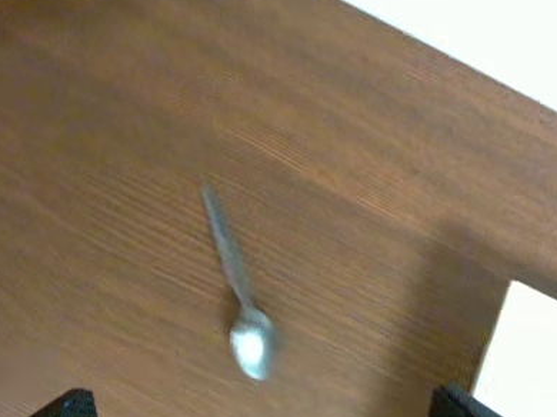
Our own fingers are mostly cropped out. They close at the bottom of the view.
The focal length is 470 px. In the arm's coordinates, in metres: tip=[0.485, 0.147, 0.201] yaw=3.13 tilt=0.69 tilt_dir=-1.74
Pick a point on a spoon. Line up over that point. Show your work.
Spoon: at (252, 343)
Going straight down, the gripper lands at: (222, 370)
Error right in the picture ≈ 0.018 m
Error up in the picture ≈ 0.017 m
Picture right, in the arm's axes = (cos(yaw), sin(yaw)) = (cos(3.13), sin(3.13)) = (-1.000, 0.012)
Picture up, in the arm's axes = (-sin(yaw), cos(yaw)) = (-0.012, -1.000)
Move = error right × picture right + error up × picture up = 0.018 × (-1.000, 0.012) + 0.017 × (-0.012, -1.000) = (-0.018, -0.017) m
New position = tip + move = (0.485, 0.147) + (-0.018, -0.017) = (0.467, 0.130) m
Length of the move = √((-0.018)² + (-0.017)²) = 0.025 m
Lined up to begin with (within 0.02 m)? 0.025 ≥ 0.02, so no
